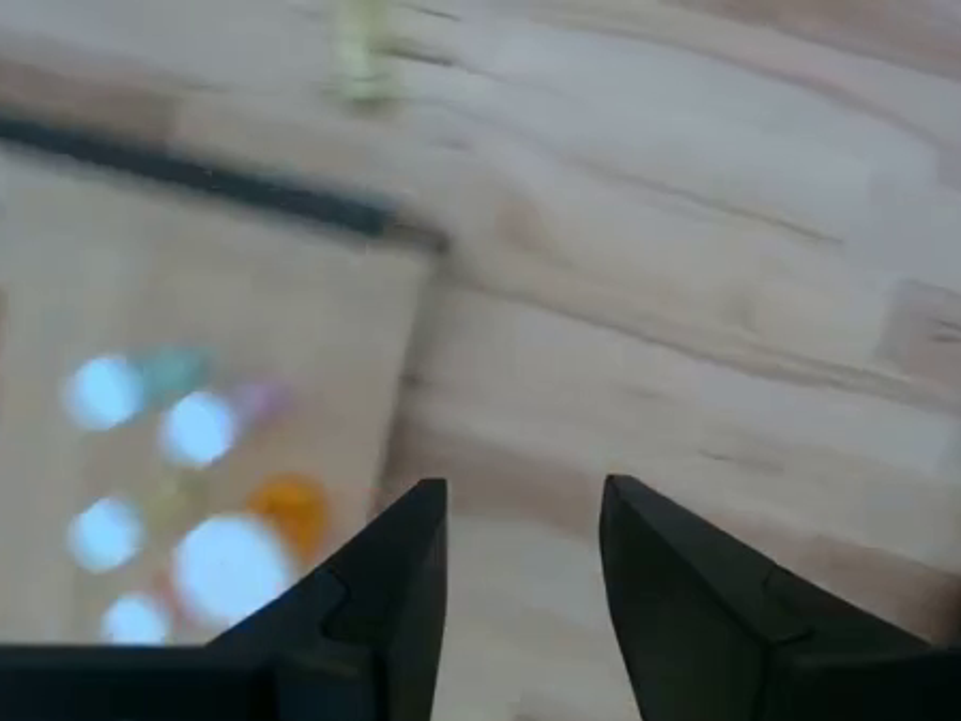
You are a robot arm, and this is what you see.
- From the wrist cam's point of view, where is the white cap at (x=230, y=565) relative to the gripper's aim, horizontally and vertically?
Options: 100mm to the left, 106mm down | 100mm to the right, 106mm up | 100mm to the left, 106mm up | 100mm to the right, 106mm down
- 100mm to the left, 106mm down
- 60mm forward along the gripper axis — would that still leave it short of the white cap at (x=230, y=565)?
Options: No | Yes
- Yes
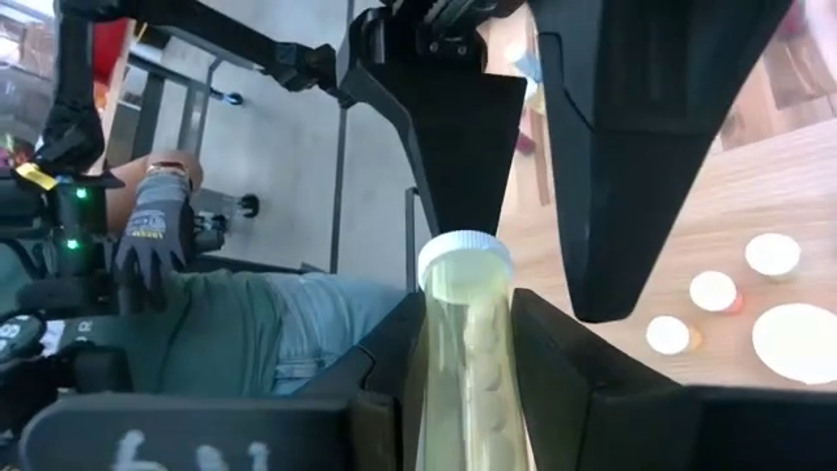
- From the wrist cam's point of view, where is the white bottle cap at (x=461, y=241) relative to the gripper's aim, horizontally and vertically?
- 0mm to the left, 17mm up
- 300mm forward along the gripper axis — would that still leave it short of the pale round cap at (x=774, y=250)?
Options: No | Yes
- No
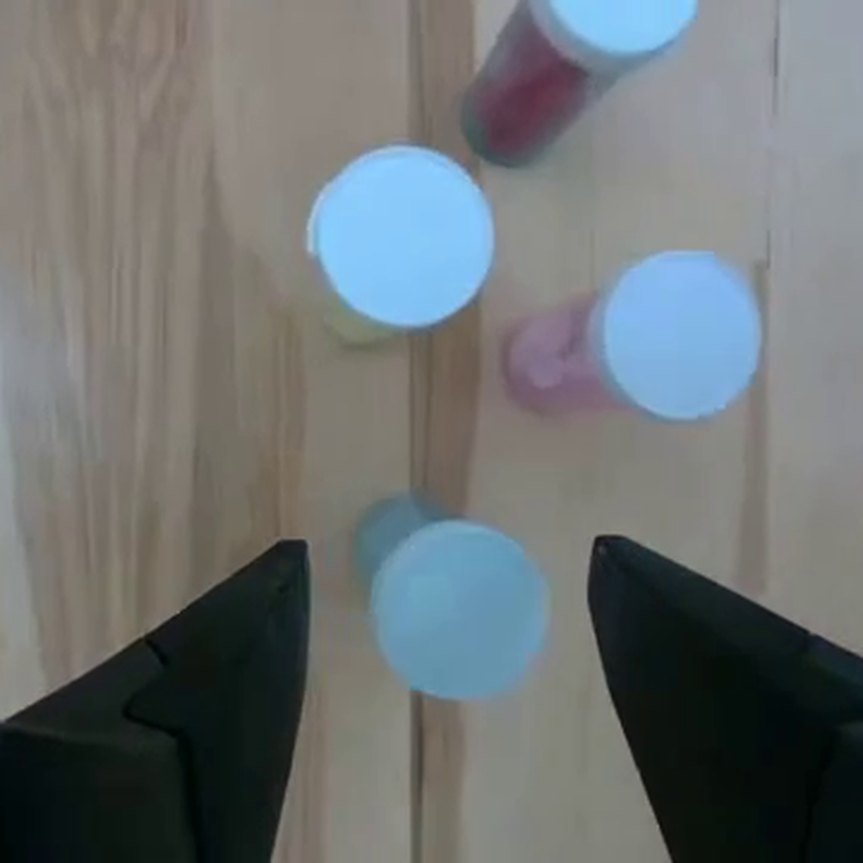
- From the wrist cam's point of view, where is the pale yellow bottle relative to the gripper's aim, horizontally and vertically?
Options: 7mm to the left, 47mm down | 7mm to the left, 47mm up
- 7mm to the left, 47mm up
